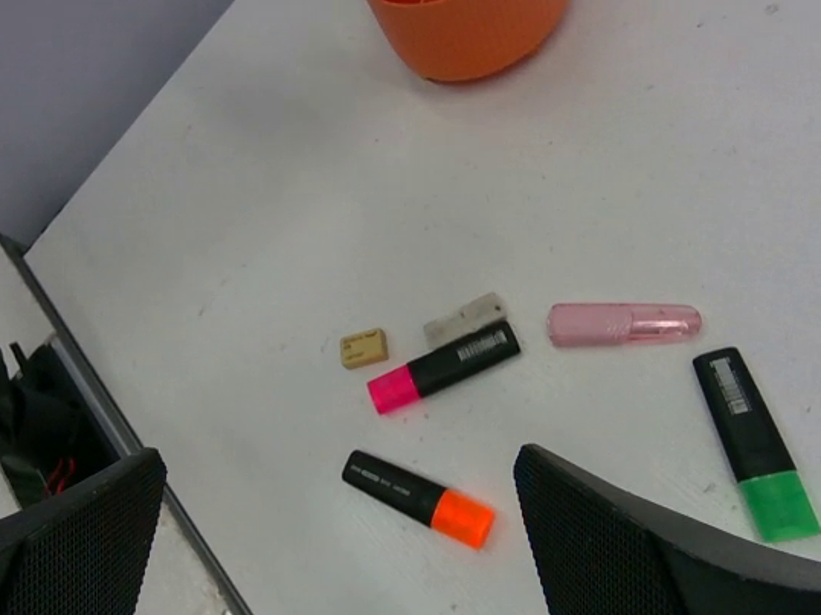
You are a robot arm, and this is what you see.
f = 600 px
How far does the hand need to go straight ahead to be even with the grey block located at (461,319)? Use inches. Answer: 8.2
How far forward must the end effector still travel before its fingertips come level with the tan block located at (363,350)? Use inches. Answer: 8.2
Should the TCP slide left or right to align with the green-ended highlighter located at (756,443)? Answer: right
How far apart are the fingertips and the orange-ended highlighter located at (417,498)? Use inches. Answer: 9.6
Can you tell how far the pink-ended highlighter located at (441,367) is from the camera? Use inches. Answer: 15.8
